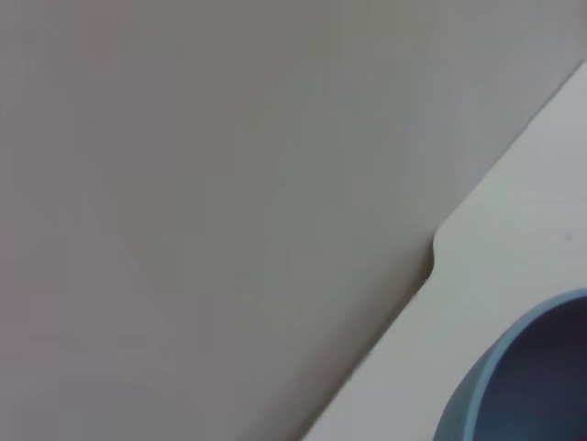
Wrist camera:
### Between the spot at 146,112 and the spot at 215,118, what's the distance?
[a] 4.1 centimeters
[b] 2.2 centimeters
a

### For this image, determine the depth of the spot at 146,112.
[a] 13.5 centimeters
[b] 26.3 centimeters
b

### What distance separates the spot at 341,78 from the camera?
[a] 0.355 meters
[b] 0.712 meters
a

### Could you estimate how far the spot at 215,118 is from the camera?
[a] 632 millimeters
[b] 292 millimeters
b

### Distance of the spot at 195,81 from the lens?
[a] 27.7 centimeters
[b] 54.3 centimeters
a

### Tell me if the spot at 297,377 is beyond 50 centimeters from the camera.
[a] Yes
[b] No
b

